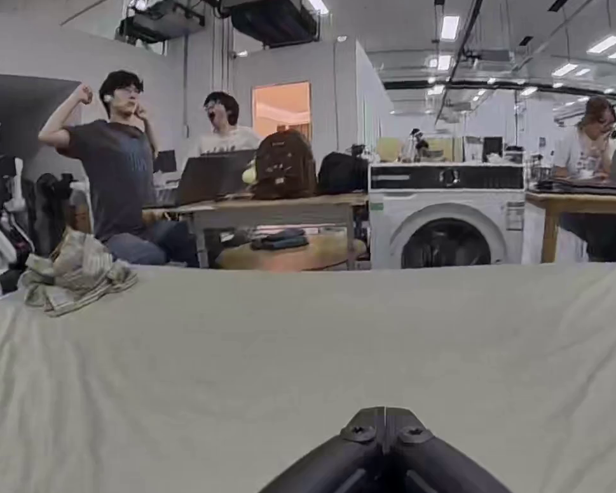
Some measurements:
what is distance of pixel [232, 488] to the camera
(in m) around 0.29 m
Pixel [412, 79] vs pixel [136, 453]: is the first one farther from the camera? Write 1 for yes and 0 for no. 1
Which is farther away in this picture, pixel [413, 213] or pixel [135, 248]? pixel [135, 248]
